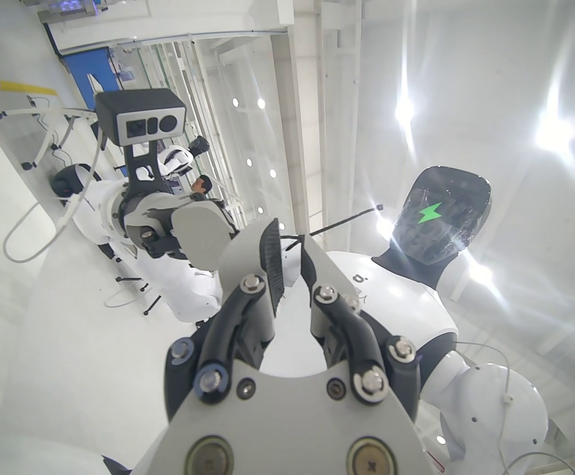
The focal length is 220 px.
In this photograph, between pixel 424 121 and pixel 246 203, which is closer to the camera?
pixel 424 121

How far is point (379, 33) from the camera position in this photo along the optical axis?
120.49 inches

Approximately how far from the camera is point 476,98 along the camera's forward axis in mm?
2442

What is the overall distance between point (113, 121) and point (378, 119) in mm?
4345

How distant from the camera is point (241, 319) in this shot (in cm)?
7.9

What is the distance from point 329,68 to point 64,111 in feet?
13.634

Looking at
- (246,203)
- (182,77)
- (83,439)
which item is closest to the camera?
(83,439)

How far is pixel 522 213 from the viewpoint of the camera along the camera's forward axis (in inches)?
96.92

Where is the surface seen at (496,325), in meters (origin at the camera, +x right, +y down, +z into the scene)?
(3.220, 1.404, 3.185)

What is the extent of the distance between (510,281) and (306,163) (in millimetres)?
4159

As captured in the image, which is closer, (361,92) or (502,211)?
(502,211)

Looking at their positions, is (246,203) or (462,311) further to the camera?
(246,203)

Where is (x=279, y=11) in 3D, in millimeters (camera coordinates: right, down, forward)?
(-230, -3474, 3088)

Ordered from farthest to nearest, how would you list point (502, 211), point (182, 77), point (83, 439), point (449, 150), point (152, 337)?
point (182, 77), point (449, 150), point (502, 211), point (152, 337), point (83, 439)

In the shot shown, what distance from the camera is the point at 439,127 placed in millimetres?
2945

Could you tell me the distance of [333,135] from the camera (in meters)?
4.623

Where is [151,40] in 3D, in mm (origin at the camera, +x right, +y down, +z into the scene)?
(-2323, -3201, 3231)

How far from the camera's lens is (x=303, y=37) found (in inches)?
141.86

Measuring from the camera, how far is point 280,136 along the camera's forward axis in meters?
5.146

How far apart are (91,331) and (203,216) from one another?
222.2 cm

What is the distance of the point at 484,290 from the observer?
10.519ft

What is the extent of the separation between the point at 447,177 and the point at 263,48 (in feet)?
17.714

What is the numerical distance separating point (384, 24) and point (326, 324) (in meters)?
4.479
